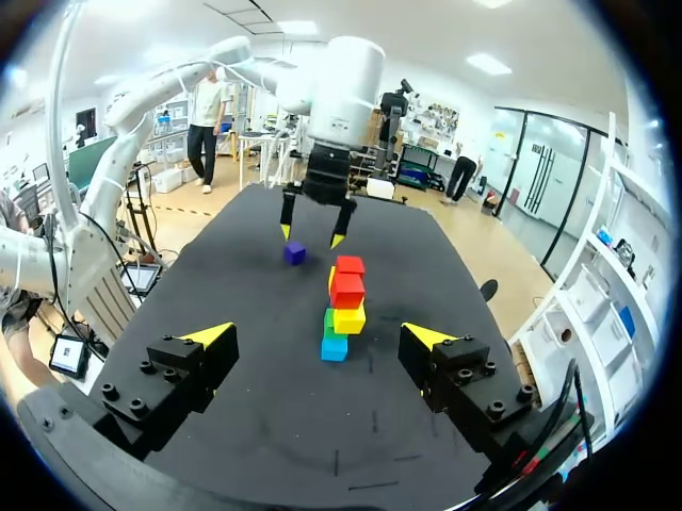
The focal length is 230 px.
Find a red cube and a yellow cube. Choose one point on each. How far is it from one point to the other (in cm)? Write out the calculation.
Red cube: pixel (346, 286), depth ≈ 23.6 cm
Yellow cube: pixel (348, 319), depth ≈ 23.9 cm
Gap in the image plane ≈ 3.8 cm
Depth gap = 23.9 − 23.6 = 0.3 cm
Total distance = √(gap in the image plane² + depth gap²) = √(3.8² + 0.3²) = 3.8 cm
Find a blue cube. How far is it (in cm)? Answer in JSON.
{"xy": [335, 348], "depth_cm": 26.8}
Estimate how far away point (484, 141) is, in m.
3.767
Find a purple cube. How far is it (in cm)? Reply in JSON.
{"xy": [294, 250], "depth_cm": 42.5}
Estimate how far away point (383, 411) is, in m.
0.220
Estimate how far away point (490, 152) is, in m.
3.782
